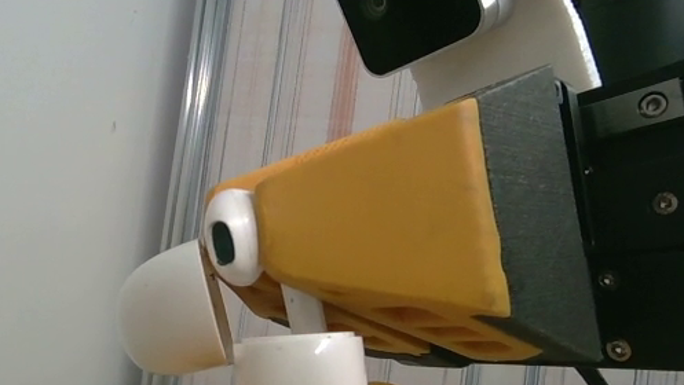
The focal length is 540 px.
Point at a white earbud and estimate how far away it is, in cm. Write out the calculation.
Location: (230, 220)
Endpoints: (225, 190), (236, 284)
Size in pixels = √((236 - 225)² + (284 - 190)²) = 95 px
True size ≈ 1.6 cm
Distance from the camera = focal length × true size / size in pixels = 540 × 1.6 / 95 = 9.1 cm
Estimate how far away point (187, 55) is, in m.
0.93
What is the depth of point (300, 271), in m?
0.08
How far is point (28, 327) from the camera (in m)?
0.72
